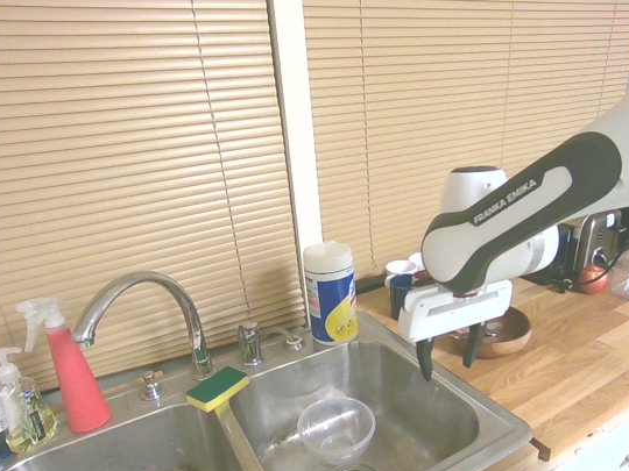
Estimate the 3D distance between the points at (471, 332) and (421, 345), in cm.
9.9
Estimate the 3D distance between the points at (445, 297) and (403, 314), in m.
0.07
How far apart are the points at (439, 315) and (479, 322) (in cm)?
9.7
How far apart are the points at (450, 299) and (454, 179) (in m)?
0.18
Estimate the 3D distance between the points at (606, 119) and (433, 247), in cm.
21.5
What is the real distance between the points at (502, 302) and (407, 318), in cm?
17.9
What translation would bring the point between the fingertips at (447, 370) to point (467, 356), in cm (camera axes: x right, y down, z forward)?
3.6, -2.3, 0.8
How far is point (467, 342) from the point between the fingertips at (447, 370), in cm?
5.9
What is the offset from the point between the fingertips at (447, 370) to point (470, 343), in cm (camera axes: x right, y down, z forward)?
3.7, -4.7, -0.4
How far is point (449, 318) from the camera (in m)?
0.72
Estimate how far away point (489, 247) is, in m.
0.49
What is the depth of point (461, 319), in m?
0.73
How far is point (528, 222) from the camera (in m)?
0.45
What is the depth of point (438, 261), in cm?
54.7
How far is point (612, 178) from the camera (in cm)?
39.6
